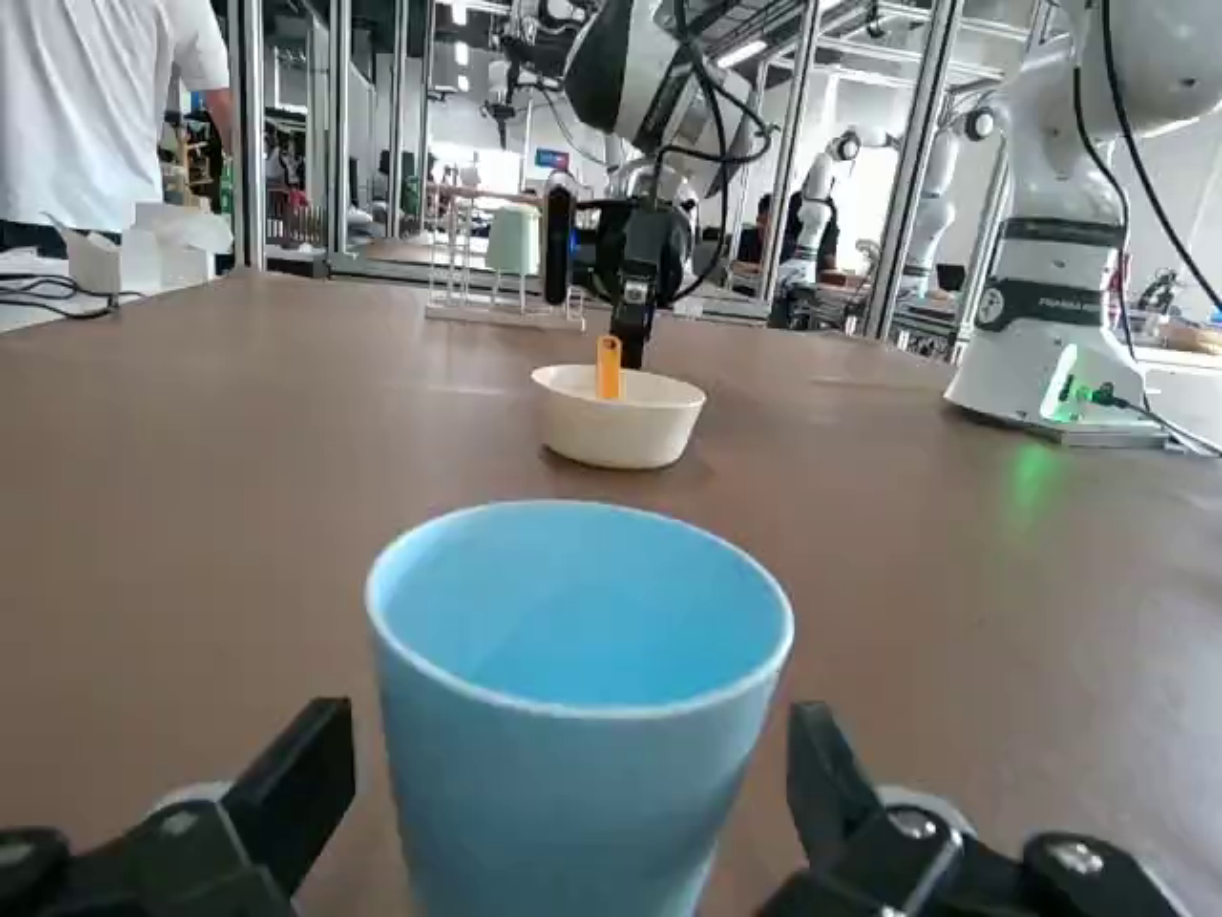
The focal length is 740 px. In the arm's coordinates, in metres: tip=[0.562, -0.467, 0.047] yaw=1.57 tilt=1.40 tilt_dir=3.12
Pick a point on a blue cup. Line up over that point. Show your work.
Blue cup: pixel (583, 654)
Spot straight below the gripper: (556, 895)
Error right in the image ≈ 0.000 m
Error up in the image ≈ 0.020 m
Image right, in the arm's axes = (cos(yaw), sin(yaw)) = (cos(1.57), sin(1.57)) = (0.001, 1.000)
Image up, in the arm's axes = (-sin(yaw), cos(yaw)) = (-1.000, 0.001)
Move = error right · image right + error up · image up = 0.000 · (0.001, 1.000) + 0.020 · (-1.000, 0.001) = (-0.020, 0.000) m
New position = tip + move = (0.562, -0.467) + (-0.020, 0.000) = (0.542, -0.467) m
Distance to move = √((-0.020)² + 0.000²) = 0.02000 m
Lined up already (within 0.02 m)? 0.02000 ≥ 0.02, so no
